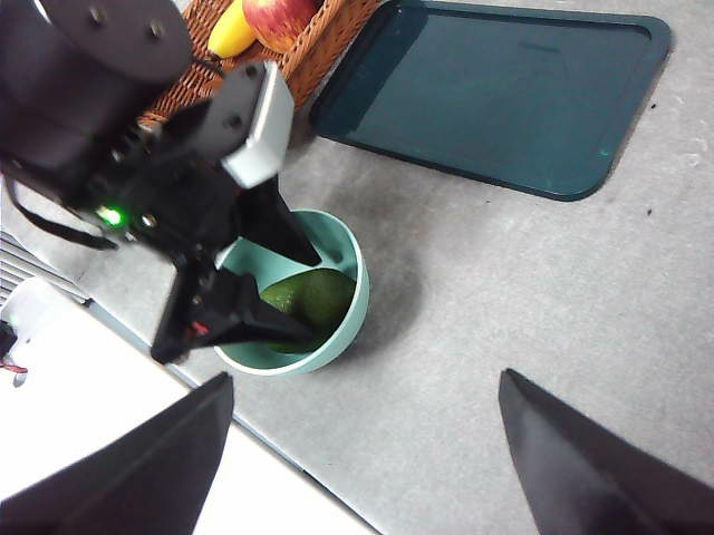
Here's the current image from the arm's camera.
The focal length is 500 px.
Question: Determine whether the gripper is lined up with the bowl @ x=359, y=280 to a tolerance of 20 millimeters. Write 1 for yes and 0 for no.
Answer: 0

Question: Check whether the avocado lies right of the TCP. Write 1 for yes and 0 for no.
Answer: 0

Question: how far are the fingertips from the dark flat tray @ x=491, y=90?
Answer: Looks like 343 millimeters.

Question: If we only count the gripper's forward direction, how far is the bowl from the fingertips?
Answer: 187 millimeters or so.

